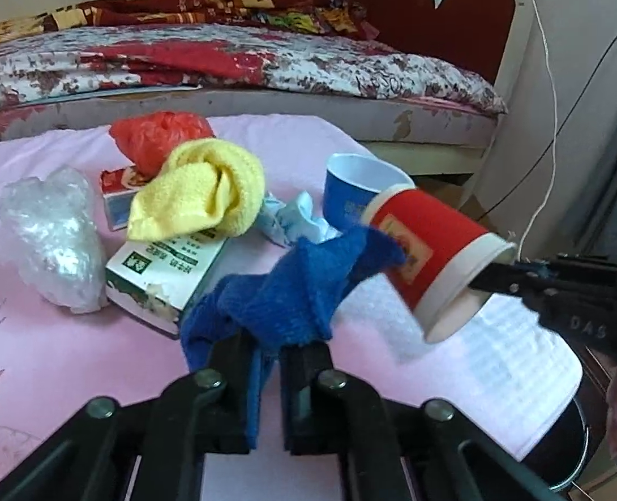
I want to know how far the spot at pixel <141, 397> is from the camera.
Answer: 16.6 cm
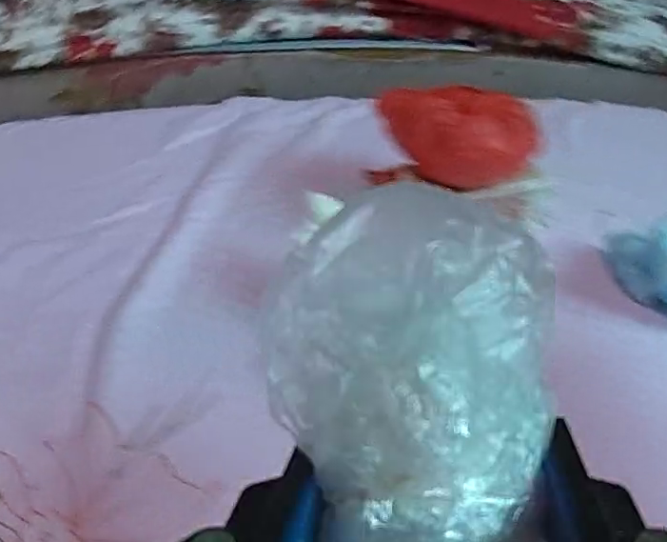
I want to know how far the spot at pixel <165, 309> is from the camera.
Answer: 29.0 cm
